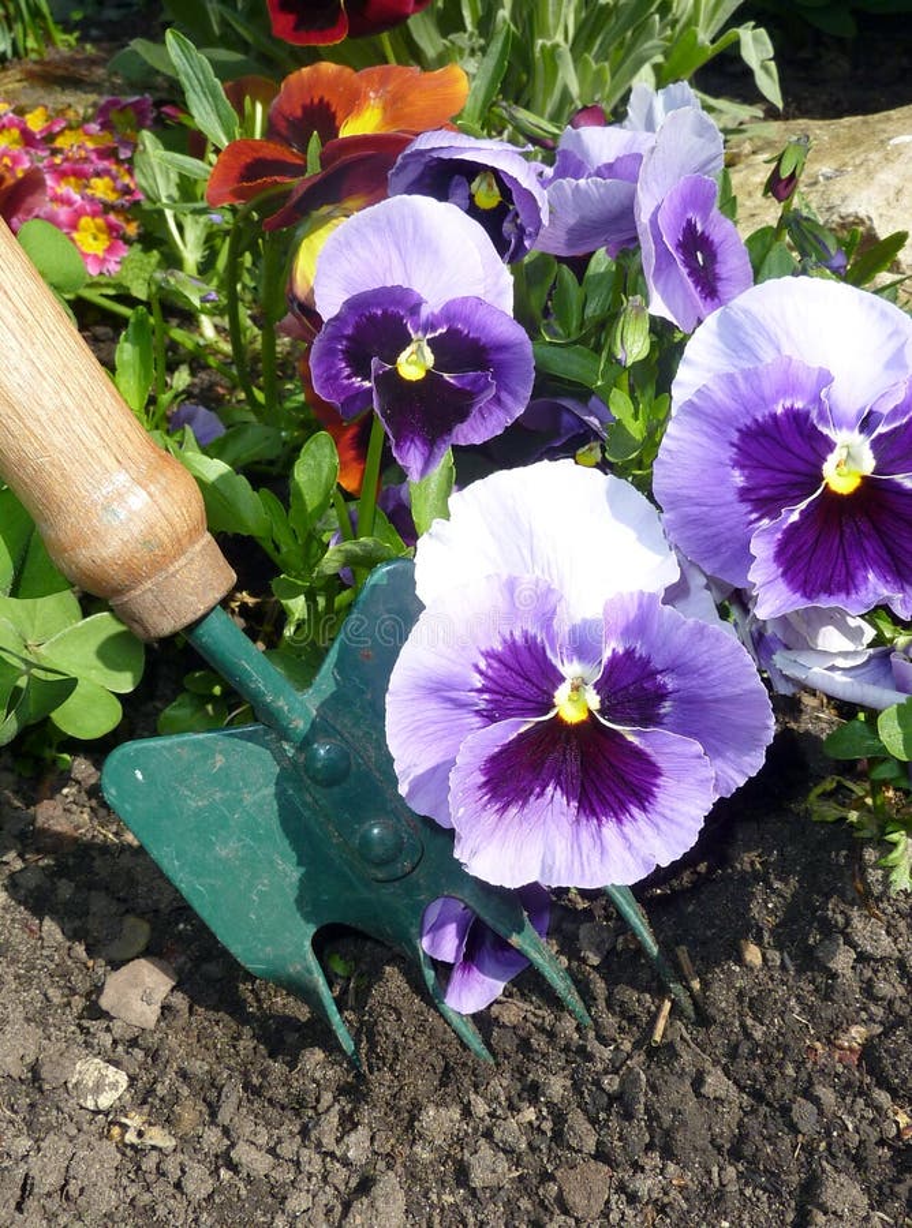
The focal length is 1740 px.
Going straight from the green metal tool head near (x=307, y=816) to the pansy petal near (x=549, y=536) covers 8.3 centimetres.
The distance from the camera to the small stone in soil near (x=138, y=991) is 34.8 centimetres.
Out of the purple flower petal near (x=576, y=802) and the green metal tool head, closest to the camera is the purple flower petal.
Looking at the red flower near (x=343, y=134) and the purple and white pansy near (x=567, y=686), the camera sits closer to the purple and white pansy.
Between the purple flower petal near (x=576, y=802) and the point at (x=871, y=425), the distance is 8.2 centimetres.
The camera is separated from the pansy petal near (x=549, y=536) by 29.6 centimetres.
